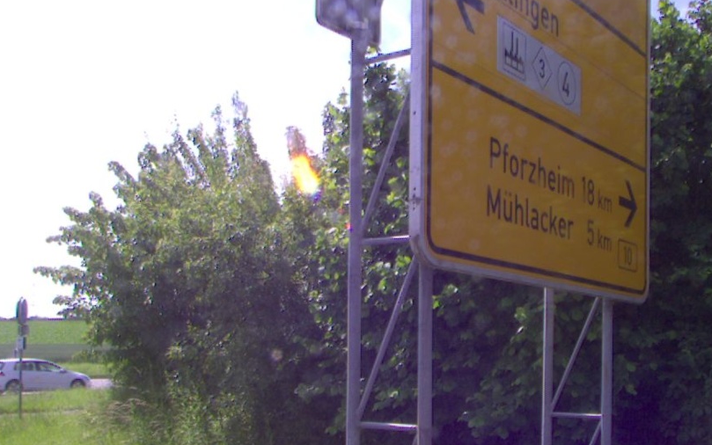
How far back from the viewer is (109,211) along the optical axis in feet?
54.3

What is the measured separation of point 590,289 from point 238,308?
308 inches

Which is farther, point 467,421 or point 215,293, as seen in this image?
point 215,293

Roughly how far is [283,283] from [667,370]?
4919 millimetres

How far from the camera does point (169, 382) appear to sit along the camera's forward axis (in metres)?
13.7

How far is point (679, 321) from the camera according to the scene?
7.83 m

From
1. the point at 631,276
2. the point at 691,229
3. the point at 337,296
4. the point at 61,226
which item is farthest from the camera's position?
the point at 61,226

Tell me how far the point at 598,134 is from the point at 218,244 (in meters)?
6.55

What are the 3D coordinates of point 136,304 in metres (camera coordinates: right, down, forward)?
(-3.72, 1.37, 14.91)

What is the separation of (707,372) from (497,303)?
1.92 m

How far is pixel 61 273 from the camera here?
15.9 m

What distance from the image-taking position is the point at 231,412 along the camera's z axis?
37.2ft

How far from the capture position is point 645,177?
18.5 ft

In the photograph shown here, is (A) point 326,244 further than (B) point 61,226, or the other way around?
(B) point 61,226

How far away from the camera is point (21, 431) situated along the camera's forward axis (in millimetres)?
18053

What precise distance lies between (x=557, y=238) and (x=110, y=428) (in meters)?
9.55

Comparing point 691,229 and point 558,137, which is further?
point 691,229

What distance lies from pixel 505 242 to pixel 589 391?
3.49 m

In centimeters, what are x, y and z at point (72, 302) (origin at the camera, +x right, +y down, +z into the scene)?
(-486, 133, 1512)

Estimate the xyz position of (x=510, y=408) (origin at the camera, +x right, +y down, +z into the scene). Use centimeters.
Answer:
(133, 152, 723)

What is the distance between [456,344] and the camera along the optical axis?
8158 mm

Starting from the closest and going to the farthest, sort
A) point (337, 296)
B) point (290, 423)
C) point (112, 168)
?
point (337, 296) < point (290, 423) < point (112, 168)

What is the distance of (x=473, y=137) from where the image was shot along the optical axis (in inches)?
156
